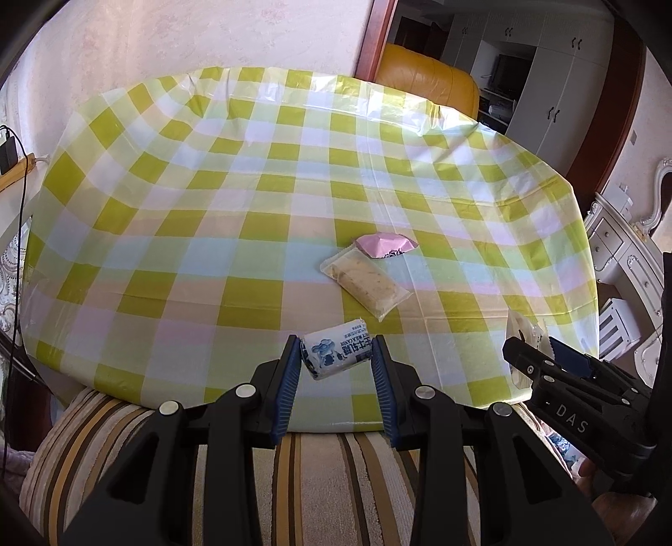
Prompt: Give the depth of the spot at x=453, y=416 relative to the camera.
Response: 6.3cm.

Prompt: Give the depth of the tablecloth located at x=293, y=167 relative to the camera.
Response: 41.3cm.

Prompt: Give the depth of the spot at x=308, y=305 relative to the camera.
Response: 23.8cm.

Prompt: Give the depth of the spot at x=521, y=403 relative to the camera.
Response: 20.7cm.

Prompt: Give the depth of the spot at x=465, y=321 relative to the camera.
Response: 26.1cm.

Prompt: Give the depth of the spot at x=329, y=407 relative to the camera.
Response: 18.0cm.

